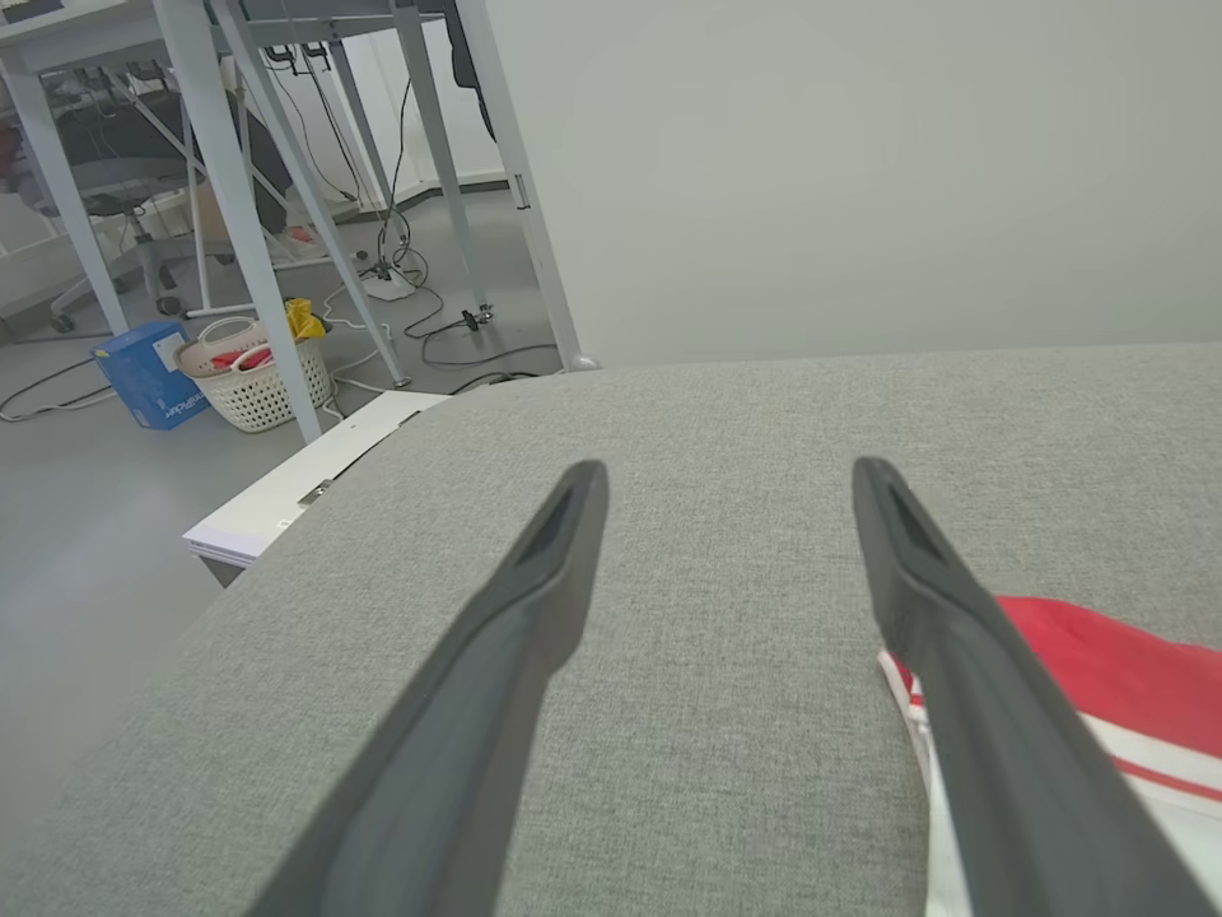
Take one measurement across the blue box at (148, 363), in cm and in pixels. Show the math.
True span ≈ 22.8 cm
Endpoints: (132, 328), (177, 424)
Apparent span = √((177 - 132)² + (424 - 328)²) = 106 px
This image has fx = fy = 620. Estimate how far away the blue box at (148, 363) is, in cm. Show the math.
Distance from the camera = focal length × true span / apparent span = 620 × 22.8 / 106 = 133.4 cm
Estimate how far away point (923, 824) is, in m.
0.178
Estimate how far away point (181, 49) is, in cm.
75.7
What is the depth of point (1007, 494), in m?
0.277
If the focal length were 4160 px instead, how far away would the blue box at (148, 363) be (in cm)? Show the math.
Distance from the camera = focal length × true span / apparent span = 4160 × 22.8 / 106 = 894.8 cm
